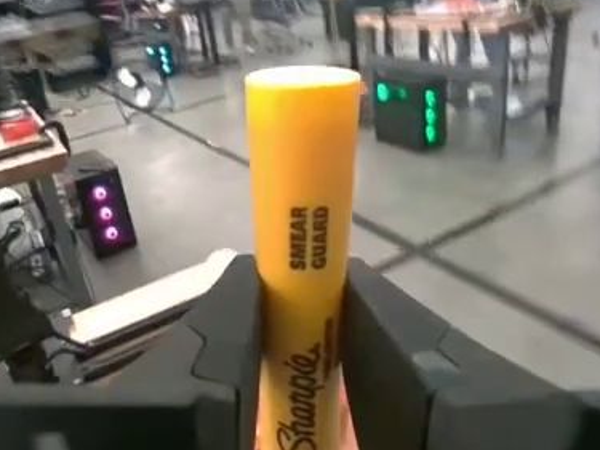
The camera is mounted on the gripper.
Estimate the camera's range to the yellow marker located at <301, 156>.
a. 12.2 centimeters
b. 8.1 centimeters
b
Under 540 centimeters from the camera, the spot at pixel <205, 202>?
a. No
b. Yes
b
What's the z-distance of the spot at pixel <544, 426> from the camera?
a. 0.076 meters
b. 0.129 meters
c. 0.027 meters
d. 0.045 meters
d
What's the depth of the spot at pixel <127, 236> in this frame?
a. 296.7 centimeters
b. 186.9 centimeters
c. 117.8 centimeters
a
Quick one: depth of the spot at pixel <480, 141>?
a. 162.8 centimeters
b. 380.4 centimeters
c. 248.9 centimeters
b
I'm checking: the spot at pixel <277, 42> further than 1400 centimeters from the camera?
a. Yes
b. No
b
